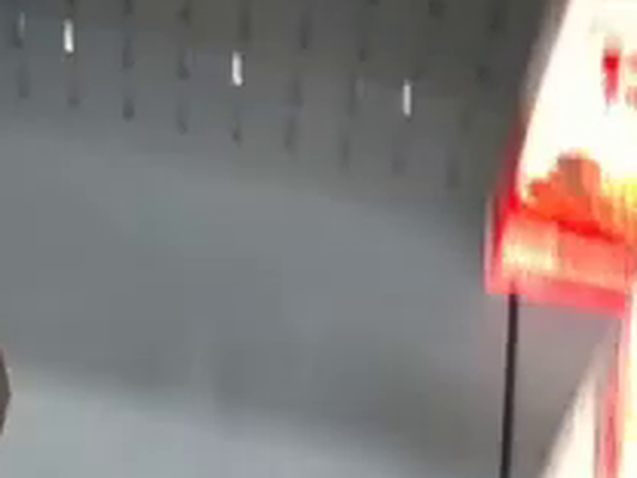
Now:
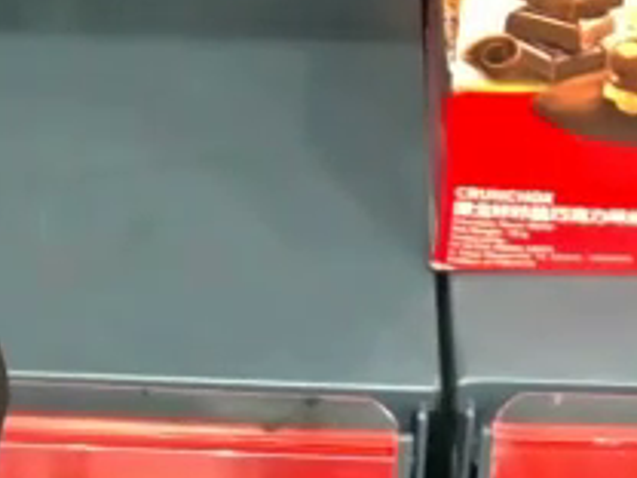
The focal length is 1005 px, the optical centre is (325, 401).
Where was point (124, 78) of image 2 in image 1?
[242, 471]
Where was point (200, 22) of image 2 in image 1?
[313, 416]
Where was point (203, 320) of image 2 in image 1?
out of view
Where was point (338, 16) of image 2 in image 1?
[431, 431]
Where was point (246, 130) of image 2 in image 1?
out of view
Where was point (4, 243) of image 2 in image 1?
out of view
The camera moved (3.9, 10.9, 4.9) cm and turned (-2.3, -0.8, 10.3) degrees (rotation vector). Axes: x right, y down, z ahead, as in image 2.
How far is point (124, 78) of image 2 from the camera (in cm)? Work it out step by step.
In image 1: (242, 471)
Lens distortion: small
Corrected for the turn = (242, 471) rotated by (2.3, 0.8, -10.3) degrees = (266, 443)
Shift in y = 443 - 78 = 365 px
Pixels from centre = 443 - 401 = 42 px
Depth = (focal length * move down - pixels from centre * move ahead) / shift = (1005 * 10.9 - 42 * 4.9) / 365 = (10954.5 - 205.8) / 365 = 10748.7 / 365 = 29.4 cm
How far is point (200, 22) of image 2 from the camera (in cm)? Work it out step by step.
In image 1: (313, 416)
Lens distortion: small
Corrected for the turn = (313, 416) rotated by (2.3, 0.8, -10.3) degrees = (326, 377)
Shift in y = 377 - 22 = 355 px
Pixels from centre = 377 - 401 = -24 px
Depth = (focal length * move down - pixels from centre * move ahead) / shift = (1005 * 10.9 - (-24) * 4.9) / 355 = (10954.5 - (-117.6)) / 355 = 11072.1 / 355 = 31.2 cm
